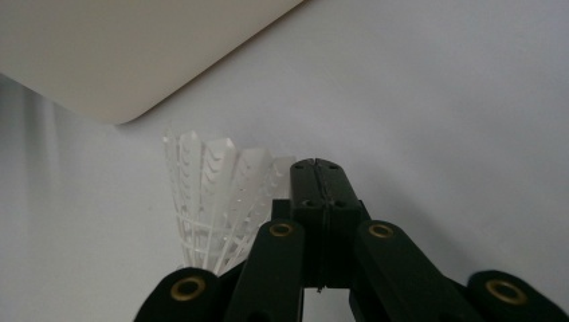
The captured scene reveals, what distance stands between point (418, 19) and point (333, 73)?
0.182 feet

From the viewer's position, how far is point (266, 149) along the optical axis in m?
0.153

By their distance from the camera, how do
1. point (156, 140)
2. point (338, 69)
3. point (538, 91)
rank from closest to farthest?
1. point (538, 91)
2. point (338, 69)
3. point (156, 140)

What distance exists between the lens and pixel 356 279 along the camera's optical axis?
0.071m

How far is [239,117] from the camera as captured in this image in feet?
0.574

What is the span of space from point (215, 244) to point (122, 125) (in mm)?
126

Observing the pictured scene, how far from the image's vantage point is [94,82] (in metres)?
0.161

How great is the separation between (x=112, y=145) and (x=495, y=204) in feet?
0.729

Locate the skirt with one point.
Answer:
[216, 201]

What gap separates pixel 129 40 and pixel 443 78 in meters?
0.161

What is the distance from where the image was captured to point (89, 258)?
167mm

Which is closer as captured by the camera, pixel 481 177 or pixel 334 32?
pixel 481 177

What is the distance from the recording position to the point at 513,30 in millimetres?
142

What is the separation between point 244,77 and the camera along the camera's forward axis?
0.615 ft

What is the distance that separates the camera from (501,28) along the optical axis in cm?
14.4

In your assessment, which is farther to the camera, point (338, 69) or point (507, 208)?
point (338, 69)

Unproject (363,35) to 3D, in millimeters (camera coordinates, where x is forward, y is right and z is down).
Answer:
(171, 46, -74)

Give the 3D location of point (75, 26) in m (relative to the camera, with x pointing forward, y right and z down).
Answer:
(0.135, -0.097, -0.063)
